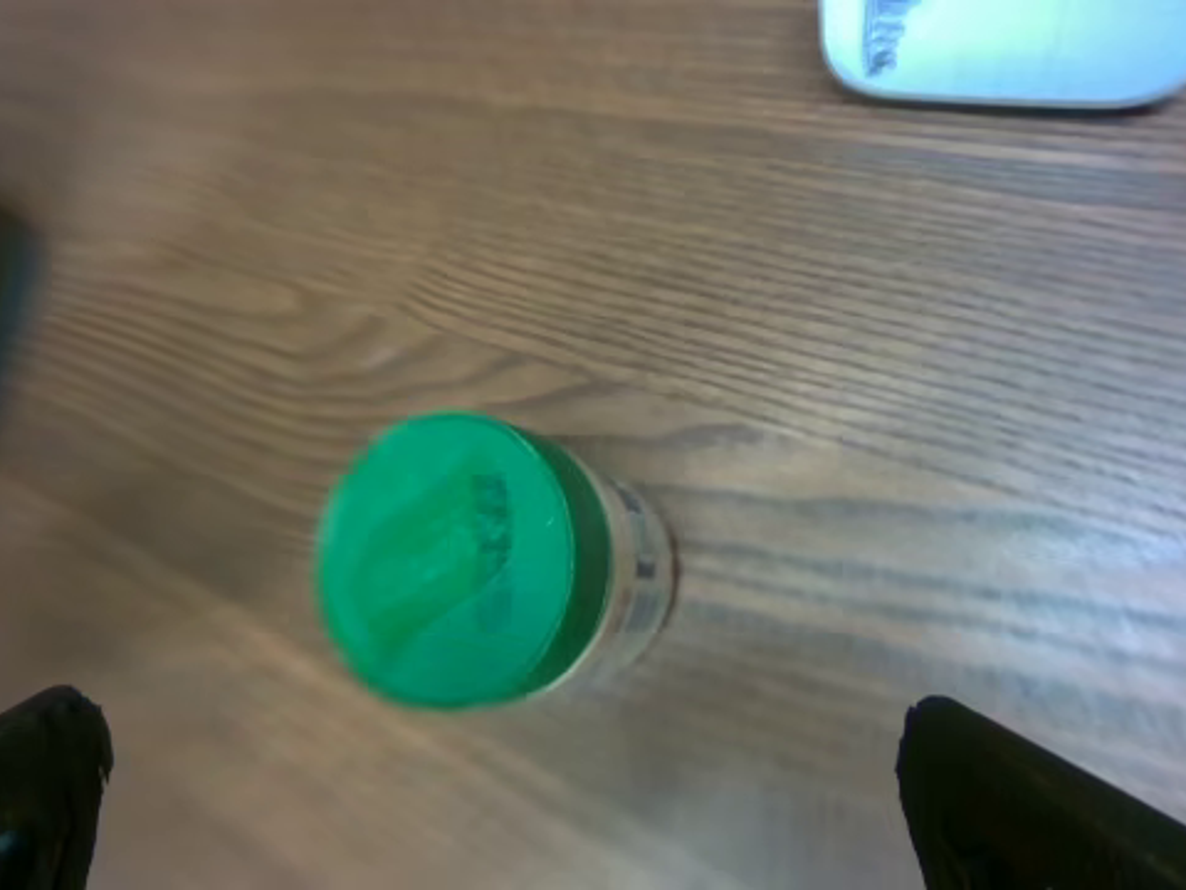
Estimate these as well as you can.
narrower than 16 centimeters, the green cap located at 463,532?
yep
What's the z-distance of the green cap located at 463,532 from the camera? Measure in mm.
175 millimeters
